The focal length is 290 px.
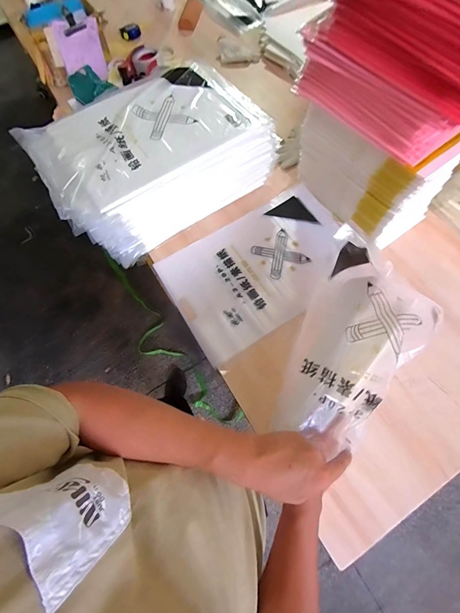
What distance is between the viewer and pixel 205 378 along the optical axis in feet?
4.516

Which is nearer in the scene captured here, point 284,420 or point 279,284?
point 284,420

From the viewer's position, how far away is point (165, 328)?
56.87 inches

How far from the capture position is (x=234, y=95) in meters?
0.710

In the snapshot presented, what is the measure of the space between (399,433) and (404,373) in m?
0.128

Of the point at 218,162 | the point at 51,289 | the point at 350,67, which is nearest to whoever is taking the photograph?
the point at 350,67

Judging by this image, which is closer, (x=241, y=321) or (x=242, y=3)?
(x=241, y=321)

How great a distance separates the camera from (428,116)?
1.594 feet

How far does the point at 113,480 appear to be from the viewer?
290mm

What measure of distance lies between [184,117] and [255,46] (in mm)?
644

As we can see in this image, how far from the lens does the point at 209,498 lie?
1.157 feet

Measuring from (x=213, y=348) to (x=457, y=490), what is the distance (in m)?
1.285

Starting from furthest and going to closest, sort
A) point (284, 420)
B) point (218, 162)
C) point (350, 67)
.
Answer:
point (218, 162), point (350, 67), point (284, 420)

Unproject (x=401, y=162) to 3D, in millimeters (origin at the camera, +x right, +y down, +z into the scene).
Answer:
(319, -269, 548)

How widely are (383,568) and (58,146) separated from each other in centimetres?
174.5

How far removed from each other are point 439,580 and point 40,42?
226.4 centimetres

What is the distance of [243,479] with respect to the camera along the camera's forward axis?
1.123ft

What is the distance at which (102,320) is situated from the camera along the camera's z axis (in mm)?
1473

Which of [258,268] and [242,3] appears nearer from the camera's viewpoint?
[258,268]

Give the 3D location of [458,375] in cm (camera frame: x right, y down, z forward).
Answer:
(49.3, 14.9, 63.4)

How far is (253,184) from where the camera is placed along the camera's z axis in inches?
32.05

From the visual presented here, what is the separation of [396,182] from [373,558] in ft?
4.644

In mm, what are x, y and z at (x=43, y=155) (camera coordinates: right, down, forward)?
(-388, -315, 614)
